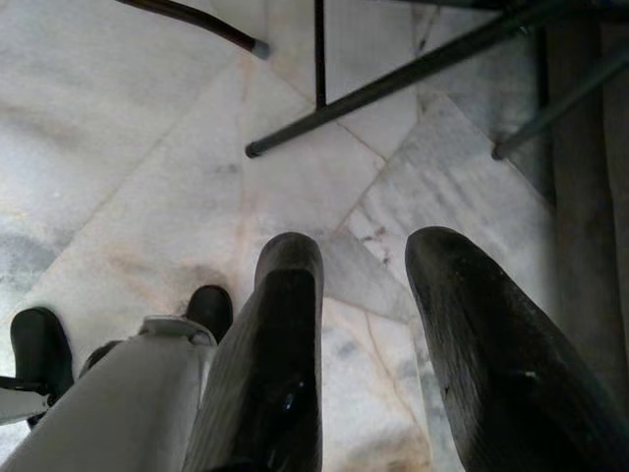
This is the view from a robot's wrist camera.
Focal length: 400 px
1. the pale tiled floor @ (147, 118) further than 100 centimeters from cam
no
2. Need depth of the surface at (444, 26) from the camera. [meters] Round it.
0.69 meters
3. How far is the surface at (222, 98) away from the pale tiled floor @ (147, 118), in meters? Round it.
0.12 meters
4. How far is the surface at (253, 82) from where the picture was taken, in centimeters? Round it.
65 centimeters
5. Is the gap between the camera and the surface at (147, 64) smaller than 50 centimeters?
no
